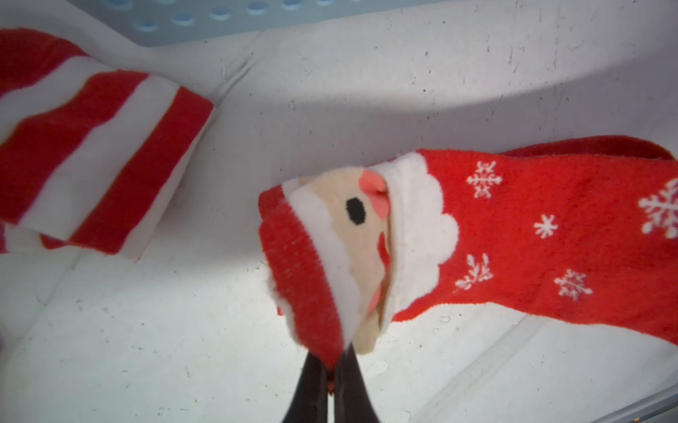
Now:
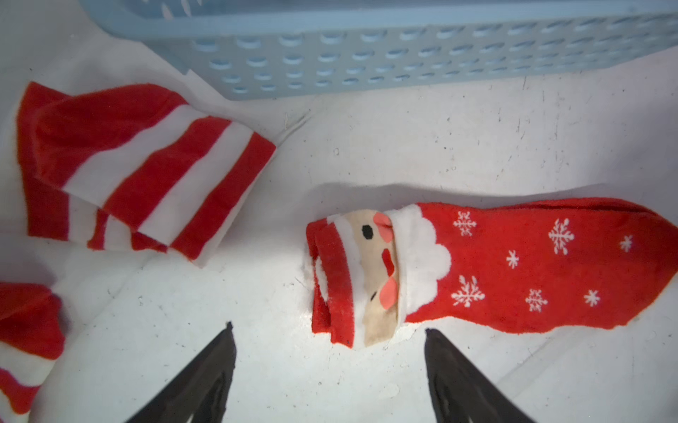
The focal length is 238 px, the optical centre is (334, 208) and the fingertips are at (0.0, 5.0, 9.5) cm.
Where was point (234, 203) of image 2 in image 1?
[163, 179]
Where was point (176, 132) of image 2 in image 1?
[66, 91]
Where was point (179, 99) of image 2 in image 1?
[71, 49]
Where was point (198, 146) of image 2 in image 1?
[98, 109]
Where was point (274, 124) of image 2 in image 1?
[209, 76]
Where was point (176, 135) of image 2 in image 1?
[65, 96]
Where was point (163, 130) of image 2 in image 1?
[46, 90]
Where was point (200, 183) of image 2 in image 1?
[105, 157]
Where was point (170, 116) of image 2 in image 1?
[58, 71]
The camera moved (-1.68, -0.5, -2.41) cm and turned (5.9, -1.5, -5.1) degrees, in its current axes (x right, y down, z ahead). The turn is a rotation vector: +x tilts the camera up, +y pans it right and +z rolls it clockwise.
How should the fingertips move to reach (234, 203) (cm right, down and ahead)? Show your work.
In image 1: (163, 179)
Lens distortion: small
Corrected for the turn = (163, 179) rotated by (-5.9, 1.5, 5.1) degrees = (176, 190)
Shift in x = 176 - 234 = -58 px
Pixels from centre = 176 - 334 = -158 px
Depth = (focal length * move right - pixels from centre * move ahead) / shift = (238 * (-1.68) - (-158) * (-2.41)) / (-58) = (-399.84 - 380.78) / (-58) = -780.62 / (-58) = 13.5 cm
Right of the camera = (x - centre x) * depth / focal length = (234 - 334) * 13.5 / 238 = -5.7 cm
Down from the camera = (y - centre y) * depth / focal length = (203 - 208) * 13.5 / 238 = -0.3 cm
From the fingertips = (right, down, depth) - fingertips = (-5.7, -0.3, 13.5) - (0.0, 5.0, 9.5) = (-5.7, -5.3, 4.0) cm
Would closing now pinch that exact spot? no
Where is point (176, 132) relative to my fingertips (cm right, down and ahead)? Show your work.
In image 1: (66, 91)
Lens distortion: small
Corrected for the turn = (66, 91) rotated by (-5.9, 1.5, 5.1) degrees = (101, 102)
Shift in x = 101 - 176 = -75 px
Pixels from centre = 101 - 334 = -233 px
Depth = (focal length * move right - pixels from centre * move ahead) / shift = (238 * (-1.68) - (-233) * (-2.41)) / (-75) = (-399.84 - 561.53) / (-75) = -961.37 / (-75) = 12.8 cm
Right of the camera ≈ -8.5 cm
Down from the camera ≈ -3.9 cm
From the fingertips = (right, down, depth) - fingertips = (-8.5, -3.9, 12.8) - (0.0, 5.0, 9.5) = (-8.5, -8.9, 3.3) cm
Would closing now pinch that exact spot? no
